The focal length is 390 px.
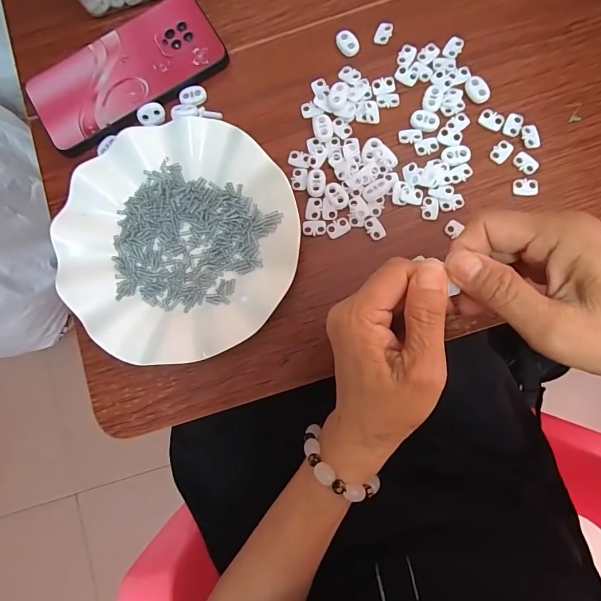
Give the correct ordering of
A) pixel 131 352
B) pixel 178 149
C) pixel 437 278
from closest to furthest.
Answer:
pixel 437 278 → pixel 131 352 → pixel 178 149

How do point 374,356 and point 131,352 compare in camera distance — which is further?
point 131,352

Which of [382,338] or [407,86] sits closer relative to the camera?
[382,338]

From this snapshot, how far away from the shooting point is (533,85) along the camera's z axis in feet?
1.046

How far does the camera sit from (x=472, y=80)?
313mm

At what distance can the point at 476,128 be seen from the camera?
0.313 meters

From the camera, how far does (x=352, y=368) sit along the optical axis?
0.217 metres

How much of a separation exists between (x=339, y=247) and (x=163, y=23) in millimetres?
244

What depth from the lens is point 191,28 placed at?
32.8 centimetres

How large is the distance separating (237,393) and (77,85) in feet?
0.954

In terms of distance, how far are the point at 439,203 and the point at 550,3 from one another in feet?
0.666

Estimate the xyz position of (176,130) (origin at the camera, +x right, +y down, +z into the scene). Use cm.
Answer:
(-9.9, -13.6, 31.0)

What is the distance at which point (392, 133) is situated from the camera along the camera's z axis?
1.034 ft

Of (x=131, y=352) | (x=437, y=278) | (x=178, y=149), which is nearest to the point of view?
(x=437, y=278)

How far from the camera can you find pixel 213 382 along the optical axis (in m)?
0.304

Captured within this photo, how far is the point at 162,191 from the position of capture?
1.022ft

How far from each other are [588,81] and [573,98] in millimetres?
19

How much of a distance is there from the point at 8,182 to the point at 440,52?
571mm

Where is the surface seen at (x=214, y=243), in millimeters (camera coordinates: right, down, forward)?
(-68, -45, 307)

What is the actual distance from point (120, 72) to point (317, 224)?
0.215 meters

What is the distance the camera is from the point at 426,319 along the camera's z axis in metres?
0.201

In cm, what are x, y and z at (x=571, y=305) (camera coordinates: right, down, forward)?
(12.8, 0.3, 18.2)

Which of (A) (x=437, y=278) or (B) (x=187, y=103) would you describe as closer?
(A) (x=437, y=278)
